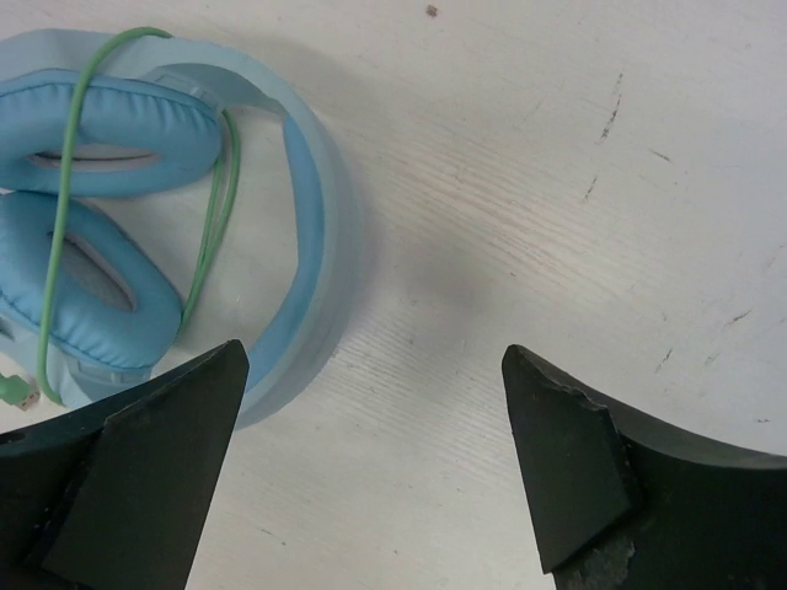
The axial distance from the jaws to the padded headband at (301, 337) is 3.3 centimetres.
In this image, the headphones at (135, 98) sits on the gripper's left.
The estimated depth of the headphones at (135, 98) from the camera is 20.1 centimetres.
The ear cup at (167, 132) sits 21.5 centimetres from the camera.
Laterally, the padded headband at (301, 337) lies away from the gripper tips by 3.2 centimetres left.
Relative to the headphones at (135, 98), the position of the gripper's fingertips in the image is lower.
